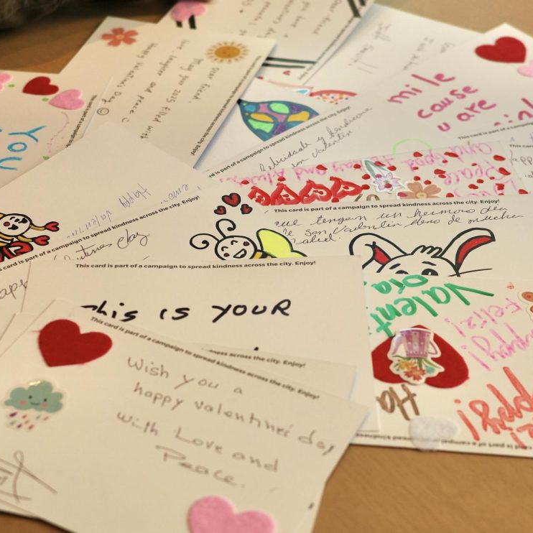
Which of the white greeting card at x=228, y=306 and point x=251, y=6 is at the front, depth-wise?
The closer one is the white greeting card at x=228, y=306.
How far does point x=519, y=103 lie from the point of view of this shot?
Somewhere near 63 centimeters.
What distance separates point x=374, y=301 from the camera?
Somewhere near 50 centimeters.
